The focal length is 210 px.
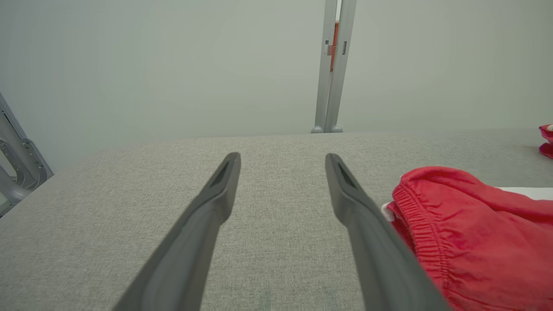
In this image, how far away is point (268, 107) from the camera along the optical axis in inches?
26.15

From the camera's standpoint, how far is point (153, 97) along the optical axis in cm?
62.2

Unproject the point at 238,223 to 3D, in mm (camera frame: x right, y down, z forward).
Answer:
(-38, 75, 212)

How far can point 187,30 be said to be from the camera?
0.54 meters

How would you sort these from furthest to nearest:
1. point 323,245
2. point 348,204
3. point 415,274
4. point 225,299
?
1. point 323,245
2. point 225,299
3. point 348,204
4. point 415,274

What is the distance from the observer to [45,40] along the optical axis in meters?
0.52

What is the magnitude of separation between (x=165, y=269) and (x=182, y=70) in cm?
63.6

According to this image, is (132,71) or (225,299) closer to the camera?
(225,299)

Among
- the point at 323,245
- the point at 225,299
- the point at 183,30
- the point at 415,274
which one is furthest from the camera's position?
the point at 183,30

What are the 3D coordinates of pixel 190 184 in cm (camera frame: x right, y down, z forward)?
(-10.8, 4.5, 26.6)

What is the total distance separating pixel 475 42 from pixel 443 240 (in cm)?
74.4

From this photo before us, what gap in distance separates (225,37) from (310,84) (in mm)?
271

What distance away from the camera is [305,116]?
0.69 m

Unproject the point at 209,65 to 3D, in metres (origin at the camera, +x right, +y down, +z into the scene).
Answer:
(-0.184, -0.235, 0.586)

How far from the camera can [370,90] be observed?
0.65 m

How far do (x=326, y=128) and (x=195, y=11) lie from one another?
501 mm

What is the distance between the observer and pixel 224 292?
16.0 cm

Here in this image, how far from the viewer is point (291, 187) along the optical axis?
10.08 inches

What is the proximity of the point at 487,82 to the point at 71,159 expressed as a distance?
4.699 feet

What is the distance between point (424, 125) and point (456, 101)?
12.3 centimetres

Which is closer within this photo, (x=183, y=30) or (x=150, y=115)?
(x=183, y=30)

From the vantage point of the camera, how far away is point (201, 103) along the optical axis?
2.109 ft

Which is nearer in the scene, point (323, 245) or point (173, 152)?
point (323, 245)
